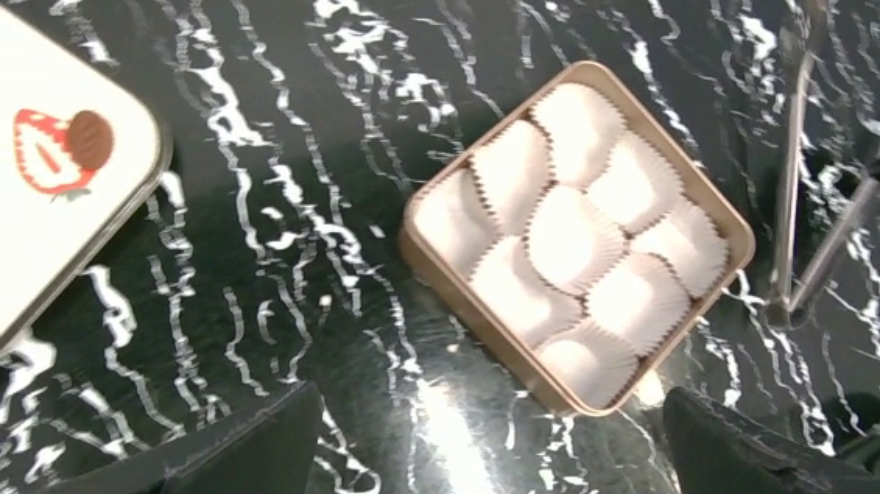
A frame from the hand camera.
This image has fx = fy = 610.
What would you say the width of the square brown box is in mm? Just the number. 197
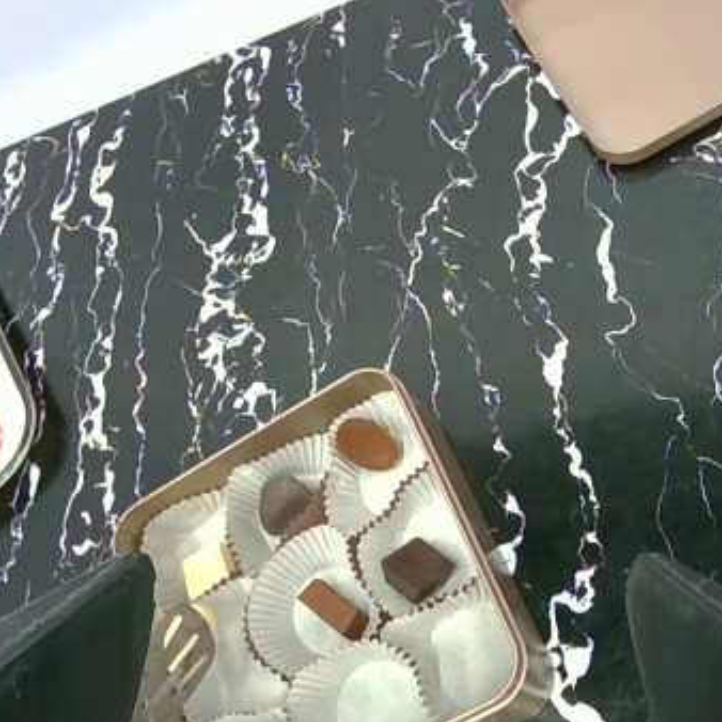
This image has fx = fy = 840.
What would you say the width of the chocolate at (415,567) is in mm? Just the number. 28
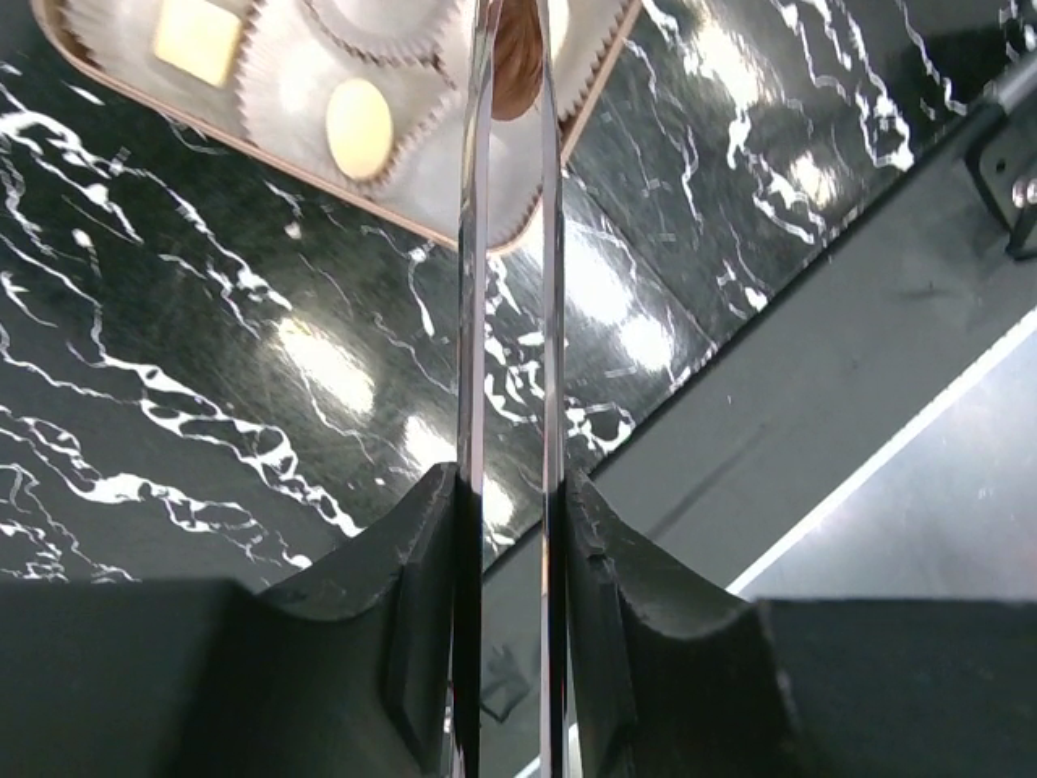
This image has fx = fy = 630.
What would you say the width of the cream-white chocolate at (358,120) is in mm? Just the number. 28
